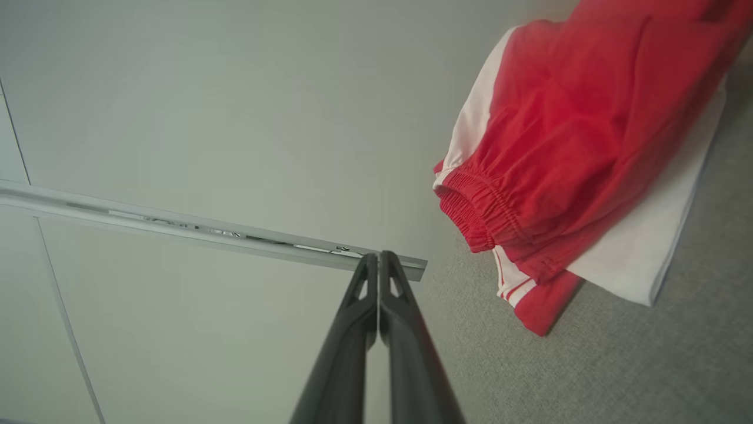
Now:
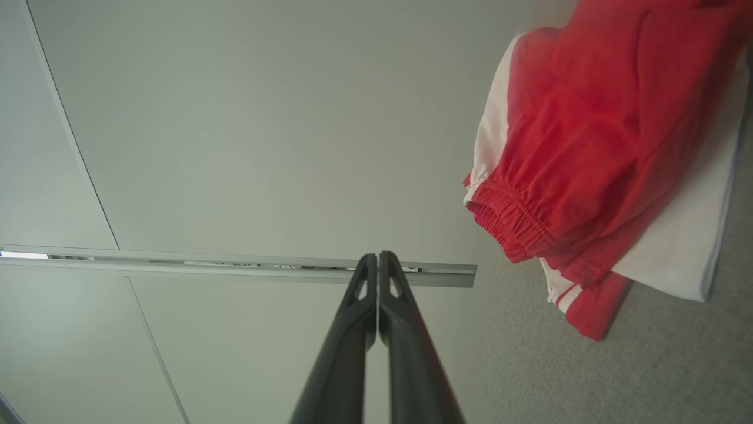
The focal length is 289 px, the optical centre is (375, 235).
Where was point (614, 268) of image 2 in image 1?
[569, 267]
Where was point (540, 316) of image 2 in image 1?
[486, 310]
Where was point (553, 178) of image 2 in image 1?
[530, 168]
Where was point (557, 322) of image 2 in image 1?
[502, 316]
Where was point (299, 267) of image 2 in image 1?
[243, 236]
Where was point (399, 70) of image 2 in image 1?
[384, 49]
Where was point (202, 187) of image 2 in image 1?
[142, 128]
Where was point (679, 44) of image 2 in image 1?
[676, 53]
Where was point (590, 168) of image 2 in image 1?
[569, 163]
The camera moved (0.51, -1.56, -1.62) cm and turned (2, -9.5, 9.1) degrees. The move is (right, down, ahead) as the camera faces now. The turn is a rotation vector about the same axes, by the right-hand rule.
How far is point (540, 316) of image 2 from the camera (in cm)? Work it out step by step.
Same point in image 1: (486, 310)
Lens distortion: small
Corrected for the turn = (486, 310) rotated by (-2, 9.5, -9.1) degrees = (559, 304)
Disparity in x = 559 - 540 = 19 px
Pixels from centre = 559 - 375 = 184 px
Depth = (focal length * move right - pixels from centre * move ahead) / disparity = (289 * 0.51 - 184 * (-1.62)) / 19 = (147.39 - (-298.08)) / 19 = 445.47 / 19 = 23.4 cm
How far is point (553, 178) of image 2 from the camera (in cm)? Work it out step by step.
Same point in image 1: (530, 168)
Lens distortion: small
Corrected for the turn = (530, 168) rotated by (-2, 9.5, -9.1) degrees = (583, 142)
Disparity in y = 142 - 178 = -36 px
Pixels from centre = 142 - 235 = -93 px
Depth = (focal length * move down - pixels from centre * move ahead) / disparity = (289 * (-1.56) - (-93) * (-1.62)) / (-36) = (-450.84 - 150.66) / (-36) = -601.5 / (-36) = 16.7 cm
